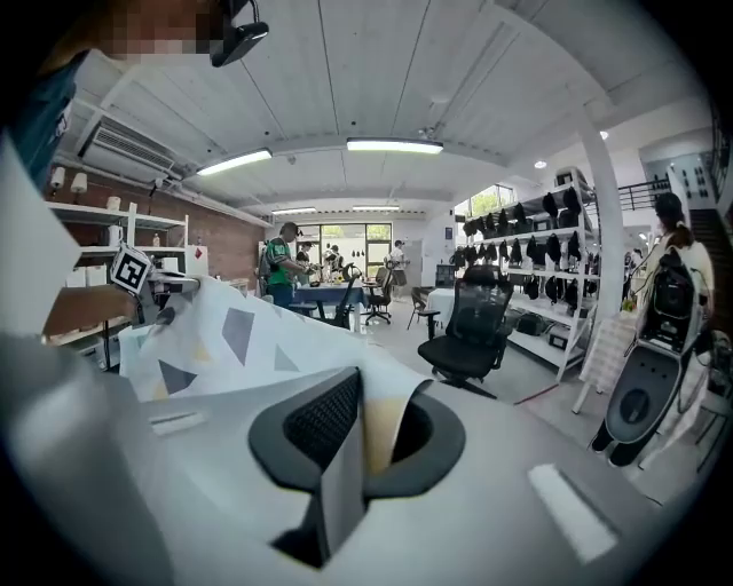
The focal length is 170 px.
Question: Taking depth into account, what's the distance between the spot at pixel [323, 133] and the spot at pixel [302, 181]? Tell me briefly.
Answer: ~5.4 feet

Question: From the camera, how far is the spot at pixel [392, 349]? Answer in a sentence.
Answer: The camera is 6.9 feet from the spot at pixel [392, 349].

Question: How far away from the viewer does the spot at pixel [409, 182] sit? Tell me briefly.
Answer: Around 11.4 feet.

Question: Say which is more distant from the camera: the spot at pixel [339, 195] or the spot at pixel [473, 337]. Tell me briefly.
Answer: The spot at pixel [339, 195], by depth.

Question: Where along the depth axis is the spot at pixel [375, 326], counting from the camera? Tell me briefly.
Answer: 9.6 feet or so.

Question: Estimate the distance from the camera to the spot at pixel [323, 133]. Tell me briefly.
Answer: 6.1 feet or so.

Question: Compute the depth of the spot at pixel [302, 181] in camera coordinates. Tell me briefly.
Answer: Depth: 10.8 feet.

